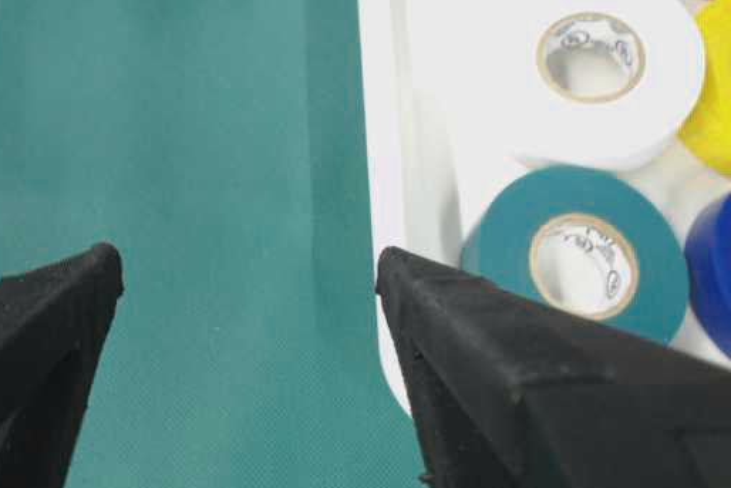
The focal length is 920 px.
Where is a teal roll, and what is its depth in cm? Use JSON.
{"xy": [519, 232], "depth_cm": 30.5}
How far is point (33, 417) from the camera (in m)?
0.13
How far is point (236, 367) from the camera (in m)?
0.30
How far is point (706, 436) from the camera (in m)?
0.08
